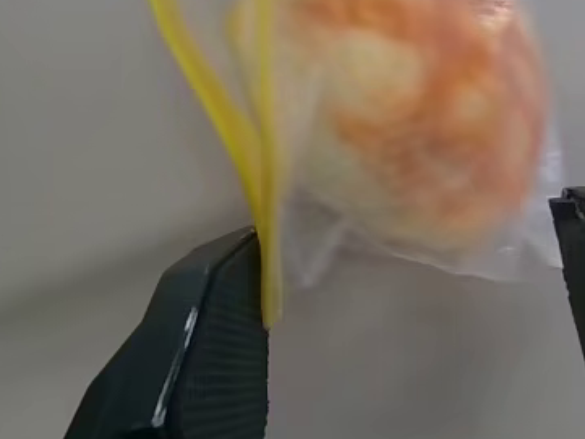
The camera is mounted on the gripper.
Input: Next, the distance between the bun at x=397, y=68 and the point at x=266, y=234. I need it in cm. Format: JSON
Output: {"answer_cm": 3.8}
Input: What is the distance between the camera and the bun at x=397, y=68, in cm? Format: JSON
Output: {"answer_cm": 11.0}
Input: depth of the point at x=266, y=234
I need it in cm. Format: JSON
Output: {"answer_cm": 10.0}
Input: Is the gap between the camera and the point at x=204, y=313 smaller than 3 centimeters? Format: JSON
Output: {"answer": false}
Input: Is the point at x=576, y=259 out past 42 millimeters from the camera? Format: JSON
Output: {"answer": true}
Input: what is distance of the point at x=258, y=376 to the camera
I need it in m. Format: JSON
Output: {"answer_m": 0.091}
